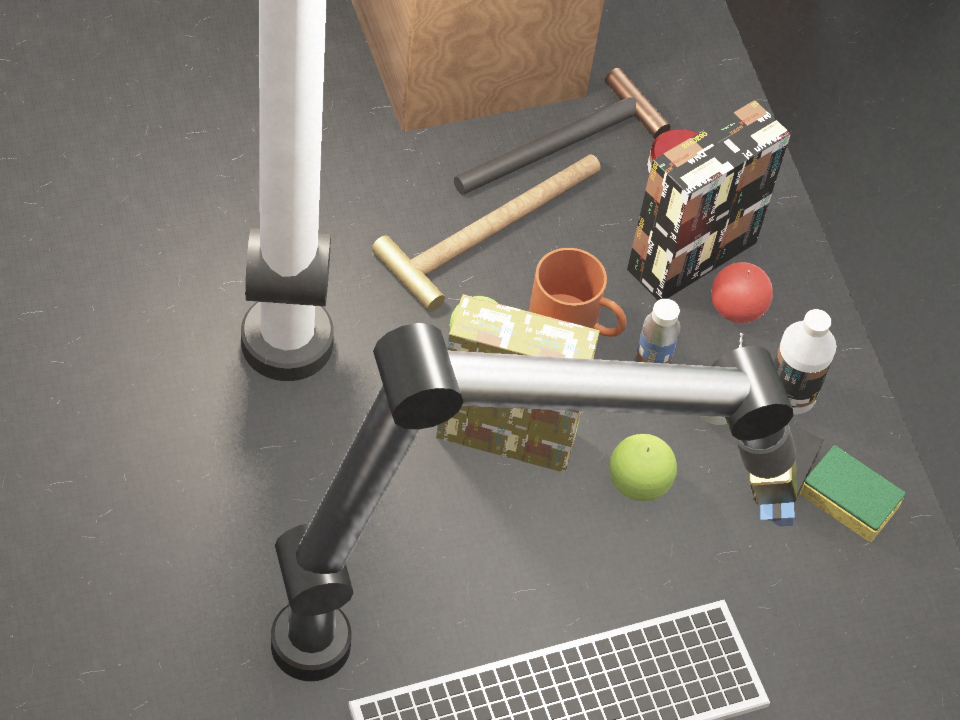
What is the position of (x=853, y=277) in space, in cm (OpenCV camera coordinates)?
(67.0, -14.8, 381.0)

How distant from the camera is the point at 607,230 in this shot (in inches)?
104.18

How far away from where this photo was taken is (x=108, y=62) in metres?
2.732

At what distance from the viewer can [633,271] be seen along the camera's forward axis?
260.3cm

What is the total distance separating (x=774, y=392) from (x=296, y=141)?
54.2 cm

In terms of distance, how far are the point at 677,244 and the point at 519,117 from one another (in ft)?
1.154

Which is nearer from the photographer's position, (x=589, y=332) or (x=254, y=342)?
(x=589, y=332)

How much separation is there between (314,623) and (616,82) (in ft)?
3.006

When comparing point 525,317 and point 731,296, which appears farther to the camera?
point 731,296

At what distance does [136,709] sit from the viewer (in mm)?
2232

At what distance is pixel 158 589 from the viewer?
2313 millimetres

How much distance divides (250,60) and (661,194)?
619mm

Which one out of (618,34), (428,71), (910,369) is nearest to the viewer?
(428,71)

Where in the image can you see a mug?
(573, 290)

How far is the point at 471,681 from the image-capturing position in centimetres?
226.4

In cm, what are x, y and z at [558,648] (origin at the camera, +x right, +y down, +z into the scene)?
(8.5, 31.2, 229.8)

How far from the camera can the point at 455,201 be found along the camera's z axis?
8.700 ft

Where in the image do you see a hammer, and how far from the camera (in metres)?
[571,133], 2.699 metres

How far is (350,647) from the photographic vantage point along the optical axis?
228.0 centimetres
